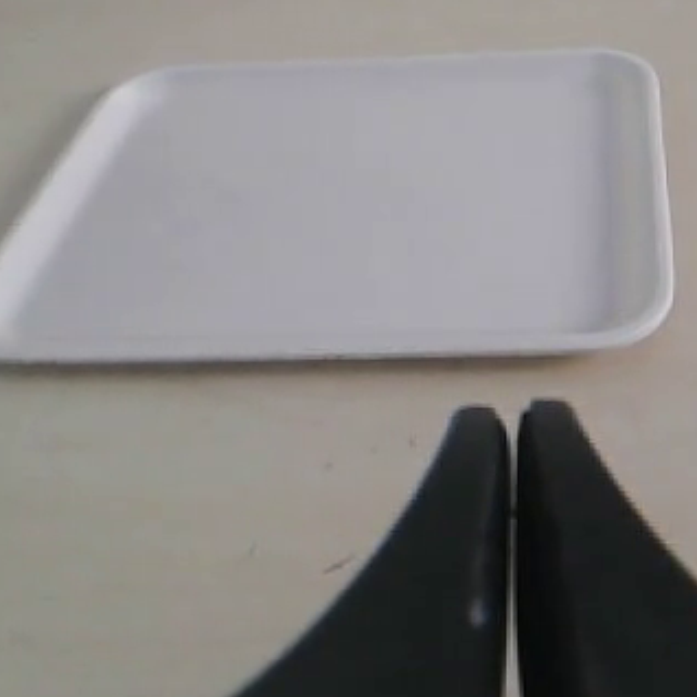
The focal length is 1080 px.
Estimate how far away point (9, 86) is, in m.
0.55
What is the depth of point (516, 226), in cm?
42.2
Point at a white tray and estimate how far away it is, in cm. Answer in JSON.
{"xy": [437, 204], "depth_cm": 43.9}
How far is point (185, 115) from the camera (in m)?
0.51
